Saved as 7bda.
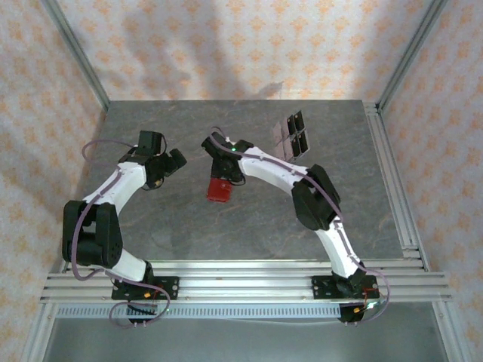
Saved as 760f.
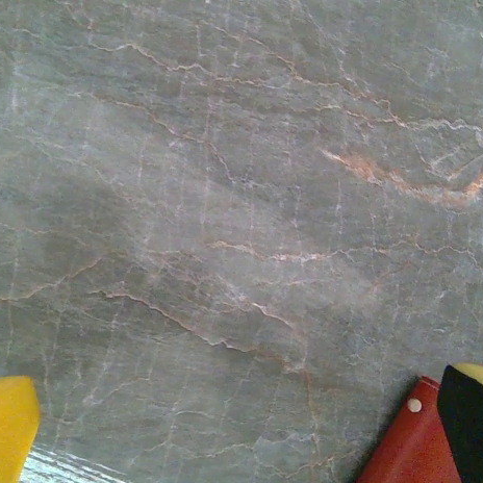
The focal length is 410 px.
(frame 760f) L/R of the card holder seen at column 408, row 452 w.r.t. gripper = right
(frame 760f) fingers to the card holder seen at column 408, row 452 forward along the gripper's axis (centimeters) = 7
